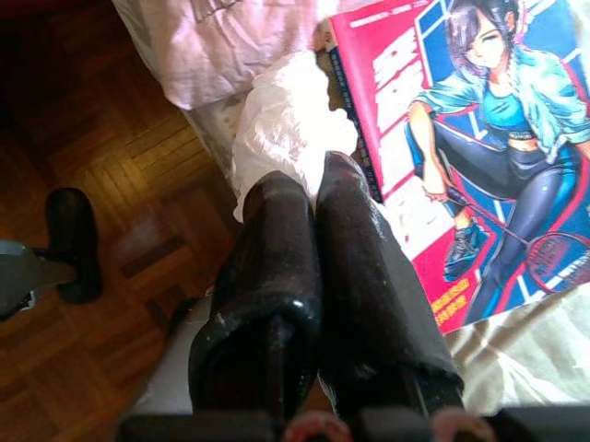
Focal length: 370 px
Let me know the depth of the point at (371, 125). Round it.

About 9 in from the camera.

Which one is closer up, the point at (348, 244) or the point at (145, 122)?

The point at (348, 244), it seems.

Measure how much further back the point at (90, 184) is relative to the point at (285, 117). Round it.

About 22 in.

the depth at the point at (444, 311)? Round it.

It's 9 in away.

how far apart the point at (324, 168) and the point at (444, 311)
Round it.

8 in

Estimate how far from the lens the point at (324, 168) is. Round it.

The point at (324, 168) sits about 3 in away.

